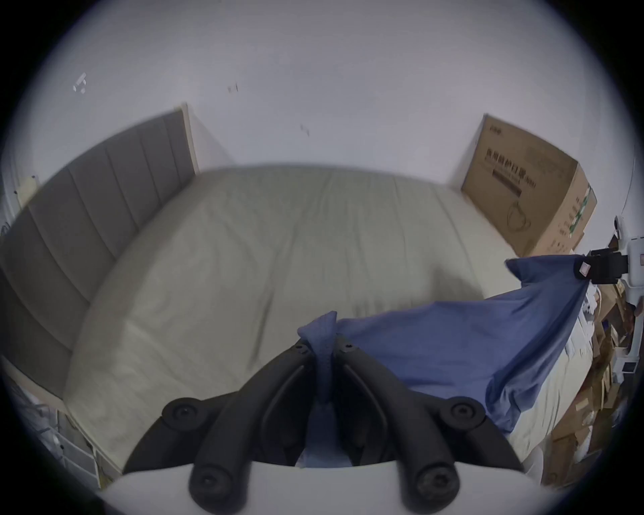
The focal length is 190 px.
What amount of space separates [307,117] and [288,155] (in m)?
0.206

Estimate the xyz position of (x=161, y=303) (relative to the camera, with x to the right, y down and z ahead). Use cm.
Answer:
(-34.1, 9.7, 30.2)

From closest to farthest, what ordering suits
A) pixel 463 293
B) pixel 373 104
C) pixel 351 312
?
pixel 351 312 → pixel 463 293 → pixel 373 104

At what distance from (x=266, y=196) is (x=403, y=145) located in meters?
0.695

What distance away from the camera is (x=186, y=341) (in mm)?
263

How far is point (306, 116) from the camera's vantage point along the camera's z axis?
2.268 ft

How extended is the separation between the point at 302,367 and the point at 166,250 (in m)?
0.534

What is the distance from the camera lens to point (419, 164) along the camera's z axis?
2.744ft

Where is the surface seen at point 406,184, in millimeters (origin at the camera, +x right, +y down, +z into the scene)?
(386, -338, 783)

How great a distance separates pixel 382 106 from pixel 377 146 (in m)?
0.196

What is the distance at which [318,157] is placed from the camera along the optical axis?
0.832m

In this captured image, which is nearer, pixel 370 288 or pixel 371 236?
pixel 370 288

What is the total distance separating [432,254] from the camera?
0.458 m

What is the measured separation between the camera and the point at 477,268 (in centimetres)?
43.6

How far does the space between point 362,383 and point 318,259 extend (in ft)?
1.174

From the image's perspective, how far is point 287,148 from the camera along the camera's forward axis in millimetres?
794

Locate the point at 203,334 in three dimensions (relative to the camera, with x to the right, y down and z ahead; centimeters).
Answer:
(-20.9, 13.5, 27.7)

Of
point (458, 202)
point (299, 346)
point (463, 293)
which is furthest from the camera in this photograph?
point (458, 202)

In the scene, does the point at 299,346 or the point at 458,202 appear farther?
the point at 458,202

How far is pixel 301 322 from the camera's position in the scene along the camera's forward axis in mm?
315

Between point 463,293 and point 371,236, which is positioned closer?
point 463,293

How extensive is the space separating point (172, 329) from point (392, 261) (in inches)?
19.36

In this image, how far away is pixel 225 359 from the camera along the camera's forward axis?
10.07 inches
